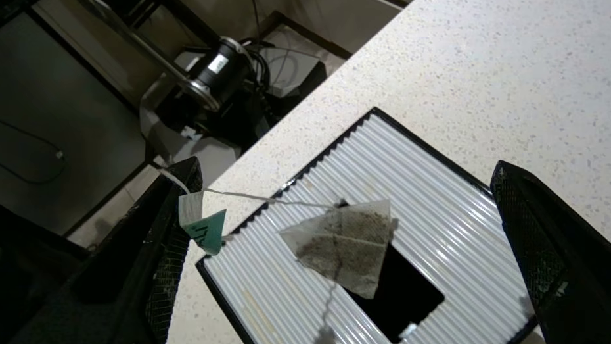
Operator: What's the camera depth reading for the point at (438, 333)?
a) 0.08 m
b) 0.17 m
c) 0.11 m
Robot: b)
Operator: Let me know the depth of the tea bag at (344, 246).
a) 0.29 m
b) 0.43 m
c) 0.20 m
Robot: c)
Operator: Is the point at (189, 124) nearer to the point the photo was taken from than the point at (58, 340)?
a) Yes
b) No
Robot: b)
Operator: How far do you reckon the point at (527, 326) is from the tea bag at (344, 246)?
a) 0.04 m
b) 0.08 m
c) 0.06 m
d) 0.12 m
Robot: b)
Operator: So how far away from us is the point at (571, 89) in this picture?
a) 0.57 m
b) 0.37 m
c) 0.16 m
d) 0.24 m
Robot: b)
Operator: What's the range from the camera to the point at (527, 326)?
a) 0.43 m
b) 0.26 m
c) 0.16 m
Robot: c)
